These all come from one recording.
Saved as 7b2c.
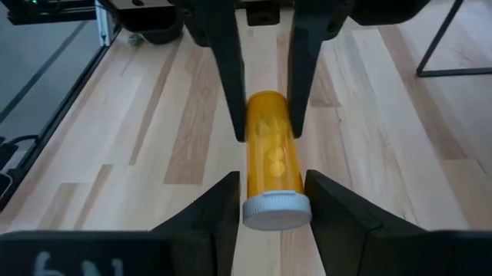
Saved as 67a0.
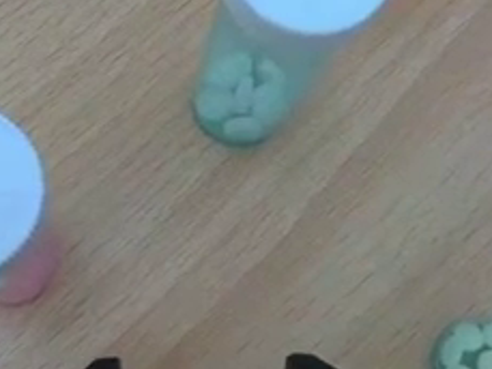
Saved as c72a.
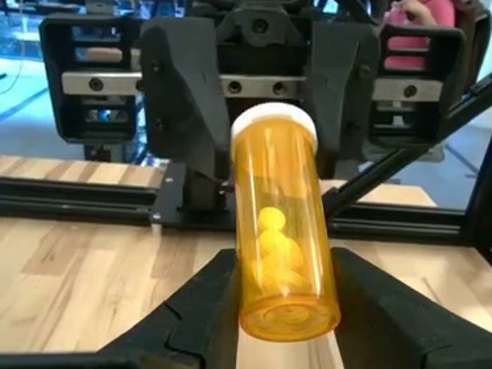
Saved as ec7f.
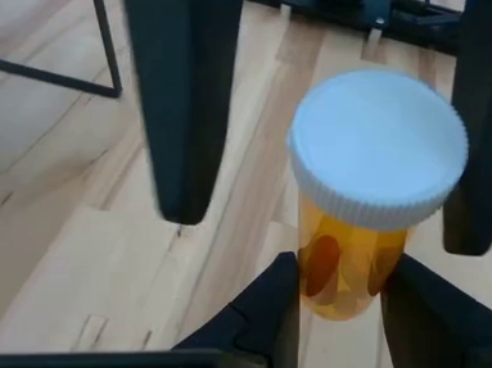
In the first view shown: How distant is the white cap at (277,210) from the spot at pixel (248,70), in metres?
0.338
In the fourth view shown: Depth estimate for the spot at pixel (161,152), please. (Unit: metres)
0.062
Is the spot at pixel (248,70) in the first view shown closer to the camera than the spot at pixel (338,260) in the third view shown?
No.
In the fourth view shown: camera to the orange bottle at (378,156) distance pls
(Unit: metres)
0.055
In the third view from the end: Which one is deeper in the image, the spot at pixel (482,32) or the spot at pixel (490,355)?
spot at pixel (482,32)
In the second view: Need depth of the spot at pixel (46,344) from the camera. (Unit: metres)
0.146
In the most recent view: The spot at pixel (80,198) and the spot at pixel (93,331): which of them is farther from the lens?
spot at pixel (80,198)
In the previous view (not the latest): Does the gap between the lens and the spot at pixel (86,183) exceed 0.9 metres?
No.
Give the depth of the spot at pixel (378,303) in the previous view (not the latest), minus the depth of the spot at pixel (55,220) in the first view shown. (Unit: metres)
-0.200
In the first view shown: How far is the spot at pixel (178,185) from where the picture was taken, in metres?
0.284
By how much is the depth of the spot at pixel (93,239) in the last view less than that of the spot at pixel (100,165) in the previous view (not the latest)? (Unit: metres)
0.391
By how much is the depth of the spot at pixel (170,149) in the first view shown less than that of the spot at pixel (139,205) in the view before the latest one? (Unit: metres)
0.229
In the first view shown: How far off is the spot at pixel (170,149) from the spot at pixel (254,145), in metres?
0.232
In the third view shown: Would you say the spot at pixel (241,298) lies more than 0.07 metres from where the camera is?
Yes.
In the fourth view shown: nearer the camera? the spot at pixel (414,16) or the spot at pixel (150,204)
spot at pixel (150,204)
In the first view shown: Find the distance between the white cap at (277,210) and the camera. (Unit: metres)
0.087
